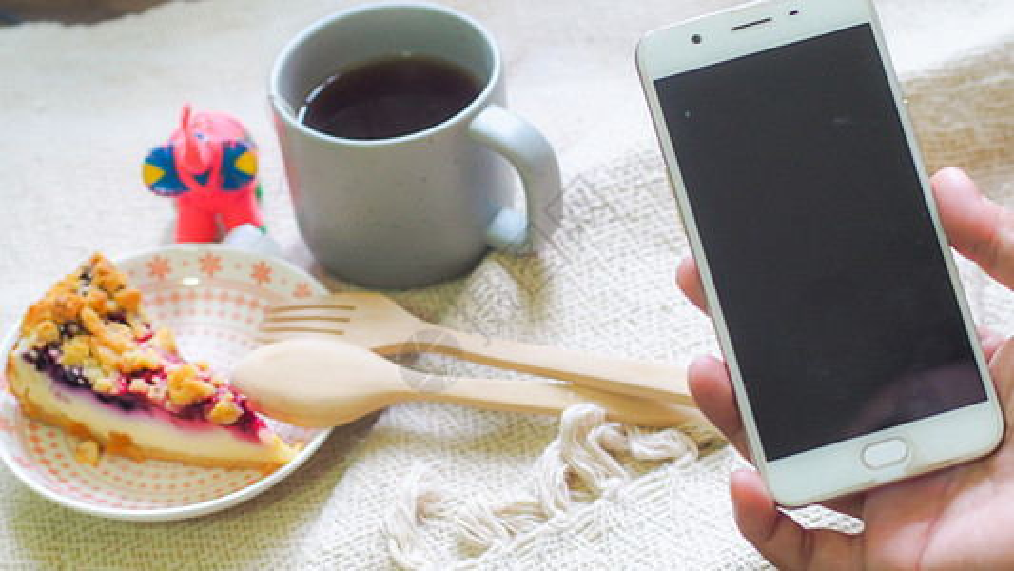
> Guess how far the surface at column 586, row 63 is from the lens. In inches, please.
Looks like 28.0 in.
> Is the wooden fork less than 39 in away from where the picture was taken? (yes/no)
Yes.
> Quick one: depth of the wooden spoon? In inches, please.
It's 21.4 in away.
> distance camera the surface at column 664, row 391
In inches, please.
Close to 20.8 in.
> How far do you reckon the wooden fork located at column 480, row 349 is from the slice of blueberry cheesecake located at column 130, row 379? In inches, please.
It's about 4.8 in.
> Estimate depth: the slice of blueberry cheesecake. In inches, please.
21.3 in.
> The black coffee in mug located at column 389, row 98 and the wooden spoon located at column 385, row 383: distance? In inches, please.
My estimate is 4.5 in.
> Please tell me the depth of the phone black screen as seen from the camera. In inches, please.
18.8 in.
